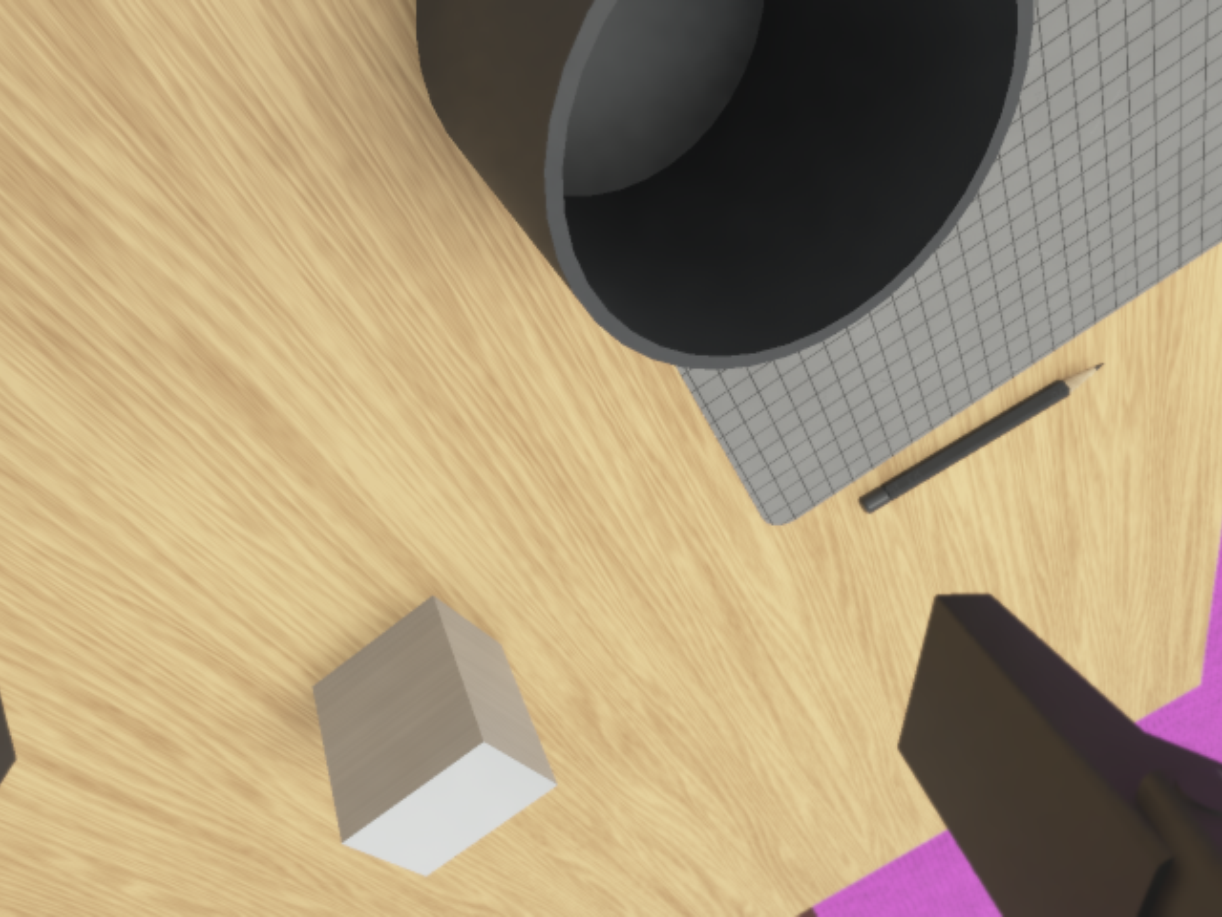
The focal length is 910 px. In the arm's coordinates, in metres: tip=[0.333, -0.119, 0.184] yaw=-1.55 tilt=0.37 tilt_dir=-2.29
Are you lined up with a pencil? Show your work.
Pencil: at (972, 440)
Spot straight below the gripper: (294, 192)
Offset right in the picture ≈ 0.248 m
Offset up in the picture ≈ -0.122 m
Picture right, in the arm's axes = (cos(yaw), sin(yaw)) = (cos(-1.55), sin(-1.55)) = (0.021, -1.000)
Picture up, in the arm's axes = (-sin(yaw), cos(yaw)) = (1.000, 0.021)
Move = offset right × picture right + offset up × picture up = 0.248 × (0.021, -1.000) + (-0.122) × (1.000, 0.021) = (-0.117, -0.251) m
Goal = tip + move = (0.333, -0.119) + (-0.117, -0.251) = (0.216, -0.370) m
Distance to move = √((-0.117)² + (-0.251)²) = 0.277 m
Lined up (within 0.02 m)? 0.277 ≥ 0.02, so no
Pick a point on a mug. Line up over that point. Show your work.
Mug: at (728, 151)
Spot straight below the gripper: (294, 192)
Offset right in the picture ≈ 0.107 m
Offset up in the picture ≈ 0.008 m
Picture right, in the arm's axes = (cos(yaw), sin(yaw)) = (cos(-1.55), sin(-1.55)) = (0.021, -1.000)
Picture up, in the arm's axes = (-sin(yaw), cos(yaw)) = (1.000, 0.021)
Move = offset right × picture right + offset up × picture up = 0.107 × (0.021, -1.000) + 0.008 × (1.000, 0.021) = (0.010, -0.107) m
Goal = tip + move = (0.333, -0.119) + (0.010, -0.107) = (0.343, -0.226) m
Distance to move = √(0.010² + (-0.107)²) = 0.107 m
Lined up before the move (within 0.02 m)? 0.107 ≥ 0.02, so no
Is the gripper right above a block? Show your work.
Block: at (428, 740)
Spot straight below the gripper: (294, 192)
Offset right in the picture ≈ 0.017 m
Offset up in the picture ≈ -0.160 m
Picture right, in the arm's axes = (cos(yaw), sin(yaw)) = (cos(-1.55), sin(-1.55)) = (0.021, -1.000)
Picture up, in the arm's axes = (-sin(yaw), cos(yaw)) = (1.000, 0.021)
Move = offset right × picture right + offset up × picture up = 0.017 × (0.021, -1.000) + (-0.160) × (1.000, 0.021) = (-0.160, -0.020) m
Goal = tip + move = (0.333, -0.119) + (-0.160, -0.020) = (0.173, -0.139) m
Distance to move = √((-0.160)² + (-0.020)²) = 0.161 m
Lined up (within 0.02 m)? 0.161 ≥ 0.02, so no
